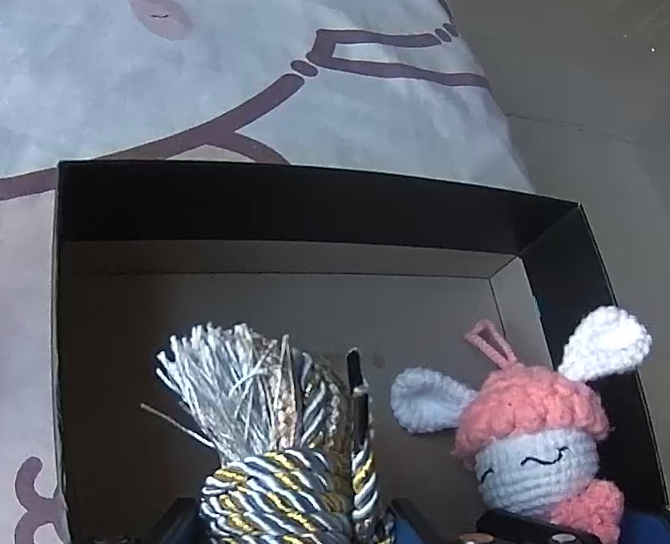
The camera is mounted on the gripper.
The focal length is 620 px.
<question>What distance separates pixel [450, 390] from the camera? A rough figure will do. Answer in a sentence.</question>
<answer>The camera is separated from pixel [450, 390] by 226 mm.</answer>
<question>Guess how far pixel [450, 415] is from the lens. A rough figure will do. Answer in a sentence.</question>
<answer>The picture puts pixel [450, 415] at a depth of 222 mm.</answer>
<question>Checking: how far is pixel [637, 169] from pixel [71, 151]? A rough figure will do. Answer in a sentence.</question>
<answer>distance from pixel [637, 169] to pixel [71, 151] is roughly 705 mm</answer>
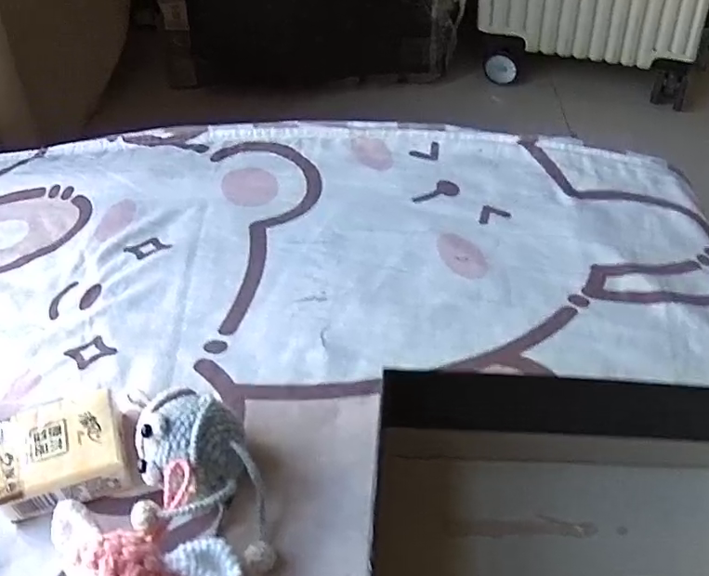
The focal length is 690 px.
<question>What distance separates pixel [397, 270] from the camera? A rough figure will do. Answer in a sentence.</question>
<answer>The camera is separated from pixel [397, 270] by 455 mm.</answer>
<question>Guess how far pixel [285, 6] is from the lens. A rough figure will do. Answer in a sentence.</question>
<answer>The picture puts pixel [285, 6] at a depth of 914 mm.</answer>
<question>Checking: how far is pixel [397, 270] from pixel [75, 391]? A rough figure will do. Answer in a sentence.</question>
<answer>distance from pixel [397, 270] to pixel [75, 391] is roughly 217 mm</answer>
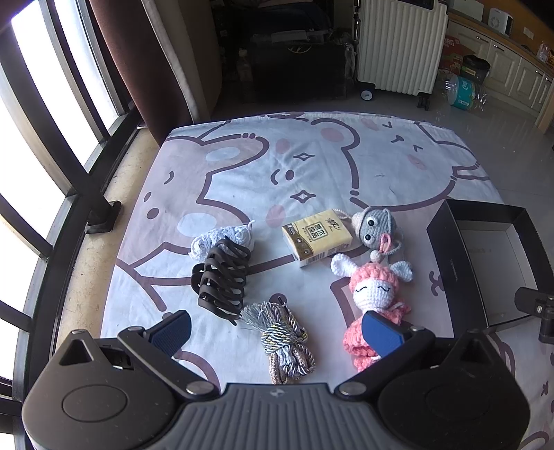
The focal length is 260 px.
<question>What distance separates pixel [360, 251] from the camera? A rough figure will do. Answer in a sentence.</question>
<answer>The camera is separated from pixel [360, 251] by 330 mm.</answer>
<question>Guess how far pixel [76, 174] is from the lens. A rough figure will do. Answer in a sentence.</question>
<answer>The picture puts pixel [76, 174] at a depth of 362 mm.</answer>
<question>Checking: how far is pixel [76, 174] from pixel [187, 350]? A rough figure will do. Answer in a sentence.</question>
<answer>distance from pixel [76, 174] to pixel [187, 350] is roughly 384 mm</answer>
